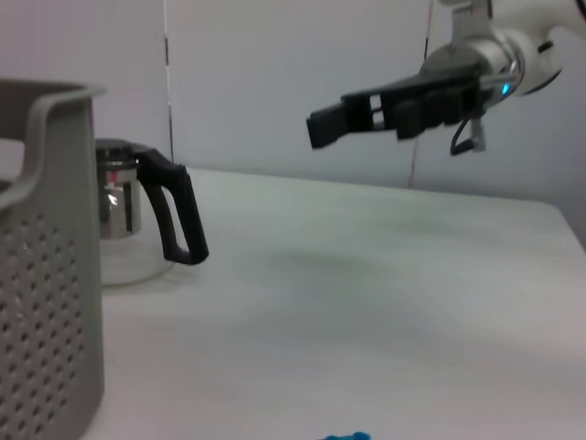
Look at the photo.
Where in the image do you see the tabletop, and how far from the camera (in centimetres)?
(339,234), 65.0 cm
Give me the depth of point (345,289).
51.5 cm.
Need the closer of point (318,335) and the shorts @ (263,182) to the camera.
Not in the image.
Quick one: depth of point (104,199)?
49.1 cm.
